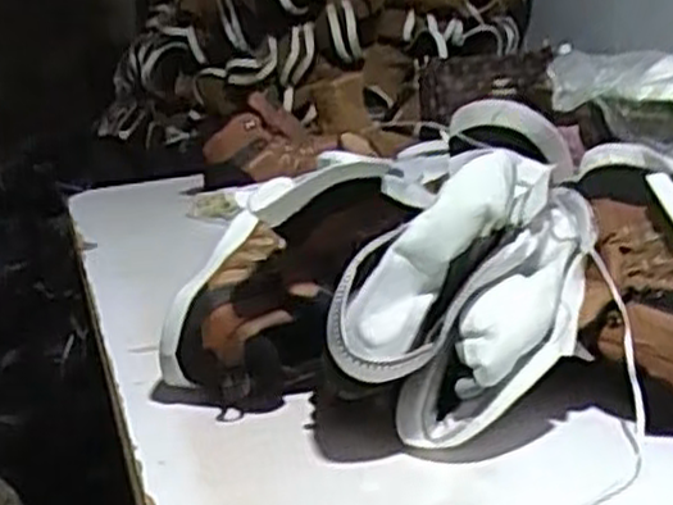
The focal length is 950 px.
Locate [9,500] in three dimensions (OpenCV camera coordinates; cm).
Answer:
(-67.8, 51.4, 192.8)

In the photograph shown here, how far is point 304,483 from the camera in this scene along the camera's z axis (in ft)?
2.334

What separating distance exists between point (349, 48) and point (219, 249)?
1.436 metres

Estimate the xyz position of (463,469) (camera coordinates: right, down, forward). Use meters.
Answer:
(0.095, 0.164, 0.717)

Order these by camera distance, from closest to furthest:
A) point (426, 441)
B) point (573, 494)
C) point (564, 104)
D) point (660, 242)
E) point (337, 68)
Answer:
point (573, 494) → point (426, 441) → point (660, 242) → point (564, 104) → point (337, 68)

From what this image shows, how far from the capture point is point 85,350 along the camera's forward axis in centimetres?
234.6

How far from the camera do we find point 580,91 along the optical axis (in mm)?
1423

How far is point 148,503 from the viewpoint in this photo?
70.5cm

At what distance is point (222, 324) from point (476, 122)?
1.309ft

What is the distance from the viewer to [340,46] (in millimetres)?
2177

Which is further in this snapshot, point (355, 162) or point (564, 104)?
point (564, 104)

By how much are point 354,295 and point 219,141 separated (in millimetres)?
861

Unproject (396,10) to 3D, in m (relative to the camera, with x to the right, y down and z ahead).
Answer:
(0.142, -0.574, 2.287)

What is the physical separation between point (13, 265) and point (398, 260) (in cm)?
206.2

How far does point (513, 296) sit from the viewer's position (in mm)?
780

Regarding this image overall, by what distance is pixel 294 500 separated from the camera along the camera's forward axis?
27.06 inches

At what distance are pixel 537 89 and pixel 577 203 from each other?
822 mm

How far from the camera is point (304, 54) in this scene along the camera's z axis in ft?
7.036

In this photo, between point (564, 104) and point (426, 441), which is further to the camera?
point (564, 104)

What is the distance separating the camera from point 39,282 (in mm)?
2447

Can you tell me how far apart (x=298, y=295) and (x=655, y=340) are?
298 millimetres

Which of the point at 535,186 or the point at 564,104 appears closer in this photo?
the point at 535,186

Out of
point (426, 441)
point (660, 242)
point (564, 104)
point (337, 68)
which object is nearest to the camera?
point (426, 441)
